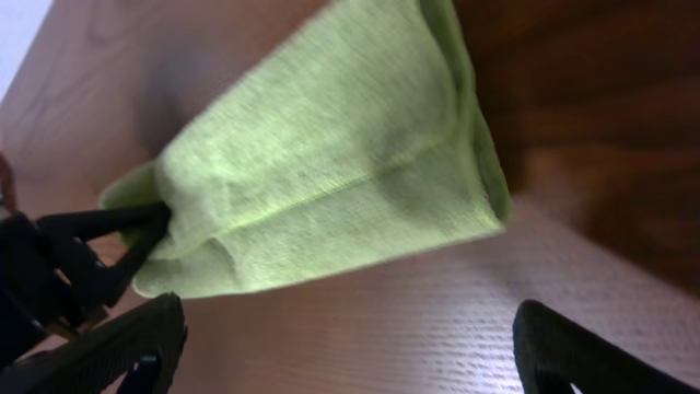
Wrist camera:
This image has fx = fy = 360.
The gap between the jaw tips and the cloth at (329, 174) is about 0.07 metres.
